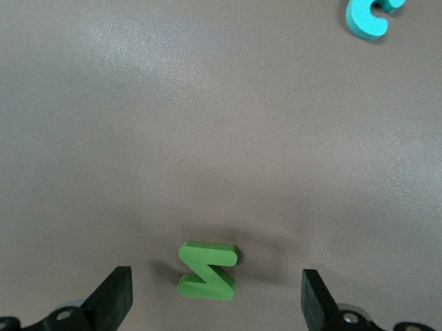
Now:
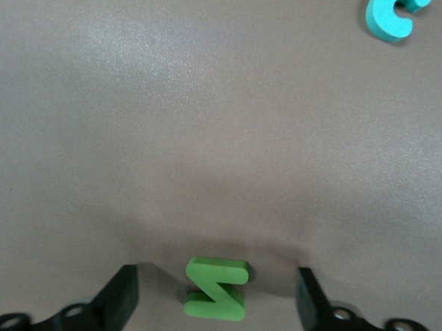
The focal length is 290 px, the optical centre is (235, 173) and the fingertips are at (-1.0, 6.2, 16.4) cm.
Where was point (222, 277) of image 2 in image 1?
[212, 259]
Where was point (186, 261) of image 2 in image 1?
[179, 245]
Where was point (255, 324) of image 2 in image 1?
[243, 304]
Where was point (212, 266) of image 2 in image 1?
[203, 249]
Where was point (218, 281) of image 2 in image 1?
[209, 263]
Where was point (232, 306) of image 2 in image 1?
[222, 287]
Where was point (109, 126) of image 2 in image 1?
[108, 118]
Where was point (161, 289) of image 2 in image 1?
[156, 272]
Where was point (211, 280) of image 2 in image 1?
[202, 262]
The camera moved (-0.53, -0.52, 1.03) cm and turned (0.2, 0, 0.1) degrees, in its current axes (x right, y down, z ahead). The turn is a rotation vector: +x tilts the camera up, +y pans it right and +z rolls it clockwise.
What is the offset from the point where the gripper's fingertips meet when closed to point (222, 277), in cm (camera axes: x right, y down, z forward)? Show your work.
In image 1: (212, 259)
Lens distortion: small
With the camera's turn undone = (212, 259) rotated by (-0.2, 0, -0.1) degrees = (212, 260)
Shift in y = 260 − 277 = -17 px
Pixels from centre = 260 − 173 = 87 px
Depth = (focal length × move down − pixels from centre × move ahead) ÷ shift = (290 × (-0.52) − 87 × 1.03) ÷ (-17) = (-150.8 − 89.61) ÷ (-17) = -240.41 ÷ (-17) = 14.1 cm
Right of the camera = (x − centre x) × depth ÷ focal length = (222 − 235) × 14.1 ÷ 290 = -0.6 cm
Down from the camera = (y − centre y) × depth ÷ focal length = (277 − 173) × 14.1 ÷ 290 = 5.1 cm
From the fingertips = (right, down, depth) − fingertips = (-0.6, 5.1, 14.1) − (-1.0, 6.2, 16.4) = (0.4, -1.1, -2.3) cm
Would the fingertips close on that exact spot? maybe
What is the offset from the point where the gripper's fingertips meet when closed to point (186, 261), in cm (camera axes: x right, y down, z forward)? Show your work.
In image 1: (179, 245)
Lens distortion: small
With the camera's turn undone = (179, 245) rotated by (-0.2, 0, -0.1) degrees = (179, 246)
Shift in y = 246 − 261 = -15 px
Pixels from centre = 246 − 173 = 73 px
Depth = (focal length × move down − pixels from centre × move ahead) ÷ shift = (290 × (-0.52) − 73 × 1.03) ÷ (-15) = (-150.8 − 75.19) ÷ (-15) = -225.99 ÷ (-15) = 15.1 cm
Right of the camera = (x − centre x) × depth ÷ focal length = (186 − 235) × 15.1 ÷ 290 = -2.6 cm
Down from the camera = (y − centre y) × depth ÷ focal length = (261 − 173) × 15.1 ÷ 290 = 4.6 cm
From the fingertips = (right, down, depth) − fingertips = (-2.6, 4.6, 15.1) − (-1.0, 6.2, 16.4) = (-1.6, -1.6, -1.3) cm
Would the fingertips close on that exact spot? maybe
